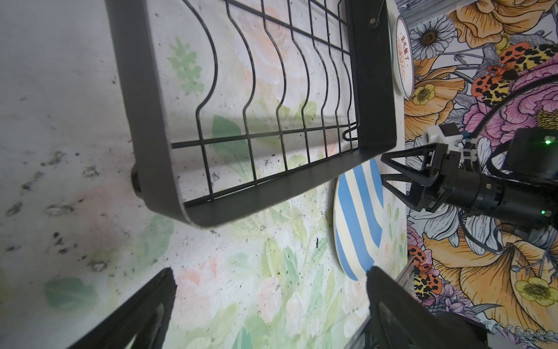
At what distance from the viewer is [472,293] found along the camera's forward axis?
0.54m

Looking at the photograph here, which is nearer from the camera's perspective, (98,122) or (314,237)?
(98,122)

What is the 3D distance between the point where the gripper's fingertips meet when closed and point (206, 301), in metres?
0.08

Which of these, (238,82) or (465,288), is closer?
(238,82)

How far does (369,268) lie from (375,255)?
0.129ft

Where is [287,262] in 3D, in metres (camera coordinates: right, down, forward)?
(0.016, 0.093, 0.206)

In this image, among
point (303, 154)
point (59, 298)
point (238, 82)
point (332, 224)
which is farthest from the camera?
point (332, 224)

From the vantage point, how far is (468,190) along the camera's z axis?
0.29 metres

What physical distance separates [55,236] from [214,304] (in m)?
0.10

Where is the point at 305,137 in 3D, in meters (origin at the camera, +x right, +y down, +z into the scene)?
(0.039, -0.033, 0.228)

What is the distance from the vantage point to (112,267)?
10.7 centimetres

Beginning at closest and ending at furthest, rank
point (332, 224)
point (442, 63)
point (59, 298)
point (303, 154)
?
point (59, 298), point (303, 154), point (332, 224), point (442, 63)

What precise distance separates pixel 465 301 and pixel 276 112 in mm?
760

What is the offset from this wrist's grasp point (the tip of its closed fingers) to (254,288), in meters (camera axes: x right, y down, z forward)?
(-0.015, 0.049, 0.080)

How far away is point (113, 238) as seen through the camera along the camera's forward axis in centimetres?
10.7

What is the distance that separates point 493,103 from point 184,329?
2.635 ft

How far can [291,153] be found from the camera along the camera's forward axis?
0.693 feet

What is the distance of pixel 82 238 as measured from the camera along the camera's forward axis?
98mm

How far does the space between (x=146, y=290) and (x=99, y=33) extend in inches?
4.85

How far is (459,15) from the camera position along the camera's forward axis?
0.57 meters

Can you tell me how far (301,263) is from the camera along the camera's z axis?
0.22 m

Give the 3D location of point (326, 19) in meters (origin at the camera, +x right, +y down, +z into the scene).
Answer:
(0.073, -0.184, 0.259)

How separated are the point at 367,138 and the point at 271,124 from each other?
16.7 centimetres

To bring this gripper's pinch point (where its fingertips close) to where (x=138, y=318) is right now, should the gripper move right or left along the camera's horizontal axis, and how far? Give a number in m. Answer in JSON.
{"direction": "left", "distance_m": 0.045}

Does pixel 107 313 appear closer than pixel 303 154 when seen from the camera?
Yes

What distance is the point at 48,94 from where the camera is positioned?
3.59 inches

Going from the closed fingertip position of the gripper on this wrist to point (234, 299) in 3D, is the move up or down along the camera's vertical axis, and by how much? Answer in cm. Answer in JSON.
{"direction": "down", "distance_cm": 5.0}
